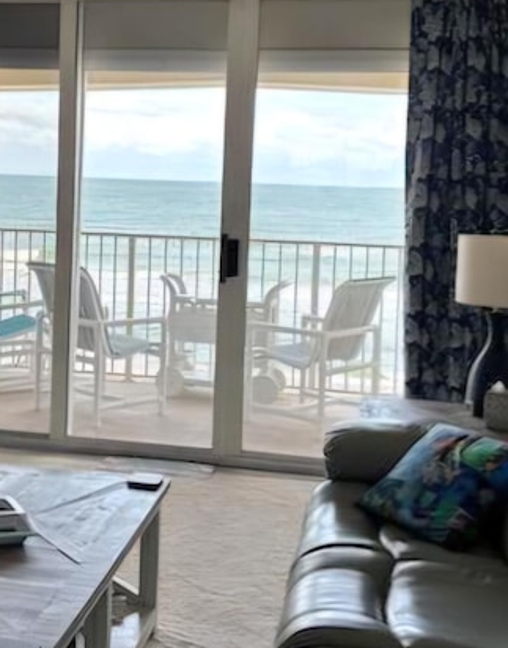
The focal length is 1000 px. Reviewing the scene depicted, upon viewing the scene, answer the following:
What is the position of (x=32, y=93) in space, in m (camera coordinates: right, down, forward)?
(-1.11, -1.16, 4.93)

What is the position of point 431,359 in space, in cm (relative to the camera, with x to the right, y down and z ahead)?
(80, 16, 465)

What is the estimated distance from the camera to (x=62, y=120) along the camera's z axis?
486 cm

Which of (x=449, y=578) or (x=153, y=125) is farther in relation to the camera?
(x=153, y=125)

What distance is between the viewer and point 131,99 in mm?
4882

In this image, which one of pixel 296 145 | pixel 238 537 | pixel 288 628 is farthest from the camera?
pixel 296 145

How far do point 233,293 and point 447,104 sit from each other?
4.32 feet

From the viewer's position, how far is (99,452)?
4.98 m

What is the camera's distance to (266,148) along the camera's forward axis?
15.7 ft

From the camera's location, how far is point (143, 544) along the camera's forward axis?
3.04 metres

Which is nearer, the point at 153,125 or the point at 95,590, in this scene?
the point at 95,590

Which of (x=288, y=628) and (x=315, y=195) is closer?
(x=288, y=628)

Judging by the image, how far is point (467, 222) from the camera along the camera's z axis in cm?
454

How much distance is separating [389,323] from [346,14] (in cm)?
148

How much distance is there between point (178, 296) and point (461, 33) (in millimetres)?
1829

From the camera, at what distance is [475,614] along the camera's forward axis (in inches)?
90.1

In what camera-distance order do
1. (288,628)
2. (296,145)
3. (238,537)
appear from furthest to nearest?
(296,145), (238,537), (288,628)

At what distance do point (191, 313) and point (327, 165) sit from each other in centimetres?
100

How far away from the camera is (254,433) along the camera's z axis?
5.01 m

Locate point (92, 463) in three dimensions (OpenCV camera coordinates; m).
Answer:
(-0.78, 0.67, 4.84)

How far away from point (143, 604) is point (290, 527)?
1.17 m

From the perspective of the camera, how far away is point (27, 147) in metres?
4.95

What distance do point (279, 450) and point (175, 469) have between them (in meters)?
0.53
